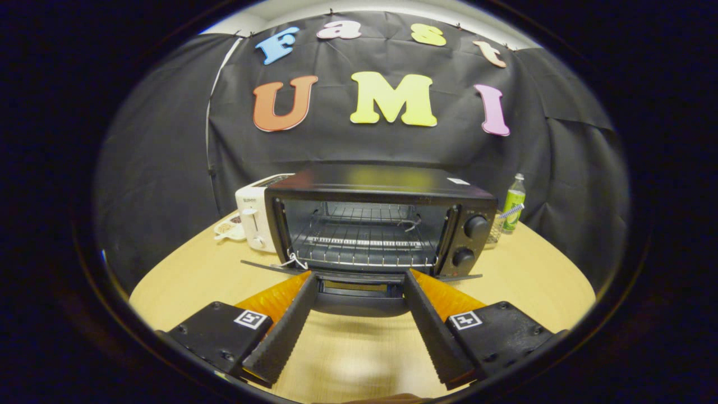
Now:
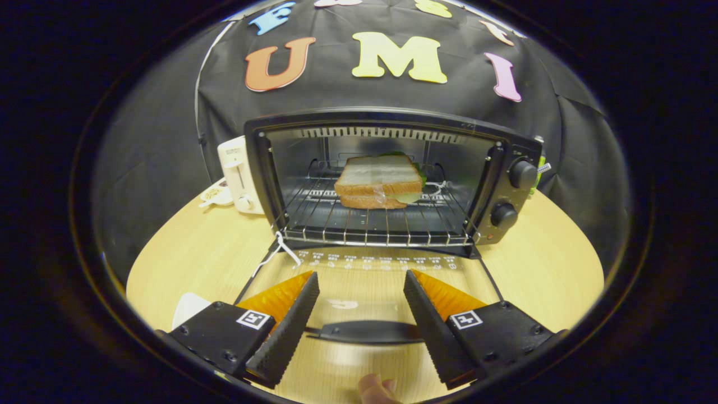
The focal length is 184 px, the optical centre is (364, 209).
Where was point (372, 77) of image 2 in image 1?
[368, 123]
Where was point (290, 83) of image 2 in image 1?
[294, 126]
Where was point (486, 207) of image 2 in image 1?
[447, 253]
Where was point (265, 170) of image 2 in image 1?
[280, 225]
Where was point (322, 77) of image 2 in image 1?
[324, 122]
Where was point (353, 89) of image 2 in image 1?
[351, 135]
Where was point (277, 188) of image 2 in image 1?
[288, 236]
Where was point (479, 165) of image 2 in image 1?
[441, 222]
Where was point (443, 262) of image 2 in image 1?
hidden
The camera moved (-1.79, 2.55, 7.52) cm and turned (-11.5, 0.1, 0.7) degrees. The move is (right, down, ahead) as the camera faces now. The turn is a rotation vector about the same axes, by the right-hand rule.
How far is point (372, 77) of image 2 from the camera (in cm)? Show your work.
Same point in image 1: (368, 123)
Lens distortion: too large to triangulate
Depth by eye ≈ 46.2 cm
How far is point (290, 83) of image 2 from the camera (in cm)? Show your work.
Same point in image 1: (294, 126)
Lens distortion: too large to triangulate
Depth by eye ≈ 46.2 cm
